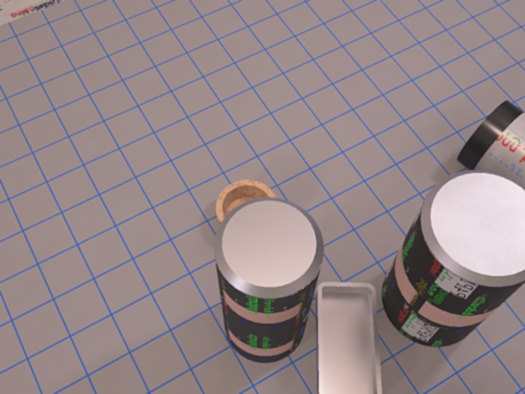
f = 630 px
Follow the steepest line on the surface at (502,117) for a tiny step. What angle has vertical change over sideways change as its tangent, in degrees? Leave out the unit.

5

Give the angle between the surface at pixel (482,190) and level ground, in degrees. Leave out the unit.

0

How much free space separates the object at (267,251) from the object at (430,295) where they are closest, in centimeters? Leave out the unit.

5.3

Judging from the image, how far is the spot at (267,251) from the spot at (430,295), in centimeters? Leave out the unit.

10.5

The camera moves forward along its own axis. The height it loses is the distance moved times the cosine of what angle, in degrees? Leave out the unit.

28

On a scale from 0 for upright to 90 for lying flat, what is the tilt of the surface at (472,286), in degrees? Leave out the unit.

1

